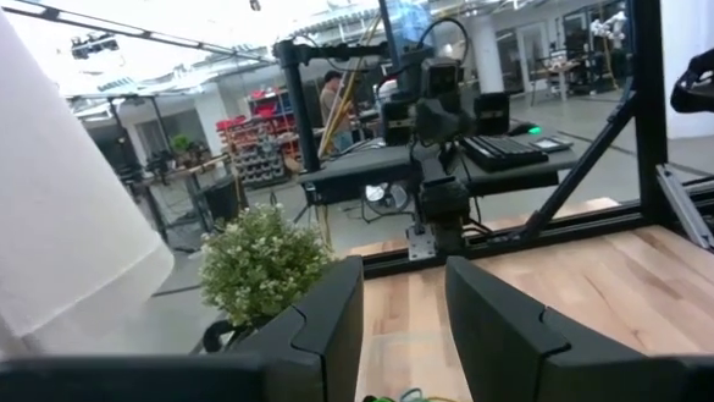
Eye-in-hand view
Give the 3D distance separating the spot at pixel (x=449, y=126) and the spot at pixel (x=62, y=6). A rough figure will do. Roughly 4308 millimetres.
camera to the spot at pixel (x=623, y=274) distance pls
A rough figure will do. Roughly 559 millimetres.
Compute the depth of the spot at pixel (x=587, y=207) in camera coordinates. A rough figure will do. Roughly 775 millimetres.
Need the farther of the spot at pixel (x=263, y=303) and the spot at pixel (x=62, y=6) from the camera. The spot at pixel (x=62, y=6).
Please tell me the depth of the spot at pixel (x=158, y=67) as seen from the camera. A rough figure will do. Roughly 4669 millimetres.
